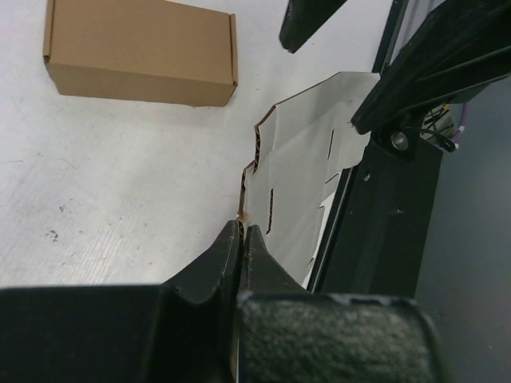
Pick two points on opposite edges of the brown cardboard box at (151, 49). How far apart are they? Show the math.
Physical size ≈ 18.2 cm
Edges: (44, 41), (236, 57)
Apparent size = √((236 − 44)² + (57 − 41)²) = 193 px
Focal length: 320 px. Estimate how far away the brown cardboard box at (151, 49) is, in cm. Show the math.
Distance = focal length × physical size ÷ apparent size = 320 × 18.2 ÷ 193 = 30.2 cm
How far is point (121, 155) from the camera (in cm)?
33.1
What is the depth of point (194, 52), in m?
0.328
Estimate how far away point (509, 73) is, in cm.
14.1
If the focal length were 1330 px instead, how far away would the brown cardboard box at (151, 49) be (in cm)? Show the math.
Distance = focal length × physical size ÷ apparent size = 1330 × 18.2 ÷ 193 = 125.4 cm
